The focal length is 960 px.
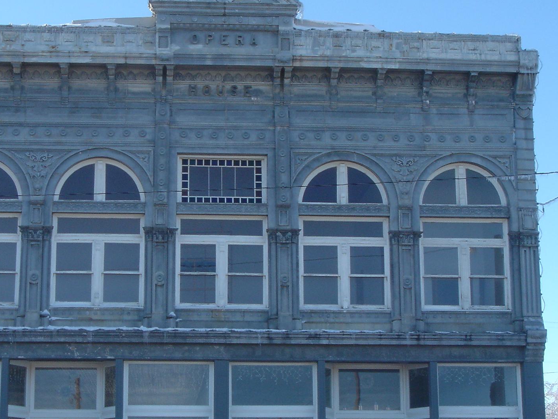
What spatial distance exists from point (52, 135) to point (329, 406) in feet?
27.0

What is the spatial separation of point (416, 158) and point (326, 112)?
219 centimetres

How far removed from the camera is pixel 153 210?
20.0 m

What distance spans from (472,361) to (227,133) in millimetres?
7074

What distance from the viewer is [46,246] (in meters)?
19.6

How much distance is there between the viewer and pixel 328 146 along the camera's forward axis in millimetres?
20872

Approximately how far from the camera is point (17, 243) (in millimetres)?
19723

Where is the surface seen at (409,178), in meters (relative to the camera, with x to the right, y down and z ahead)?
(2.80, -0.66, 20.87)

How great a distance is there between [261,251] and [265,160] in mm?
1983

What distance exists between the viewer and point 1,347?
19.0 metres

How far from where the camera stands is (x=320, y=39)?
21078 mm

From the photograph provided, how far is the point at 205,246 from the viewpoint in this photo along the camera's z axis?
2019 centimetres

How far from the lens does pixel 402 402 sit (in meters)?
20.4

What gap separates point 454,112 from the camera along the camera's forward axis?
21432 millimetres

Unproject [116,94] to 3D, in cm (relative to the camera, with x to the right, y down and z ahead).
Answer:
(-350, -247, 2061)

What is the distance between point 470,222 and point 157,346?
7254 millimetres

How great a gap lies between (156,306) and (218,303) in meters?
1.31

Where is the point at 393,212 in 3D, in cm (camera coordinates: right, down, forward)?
(243, 6, 2067)
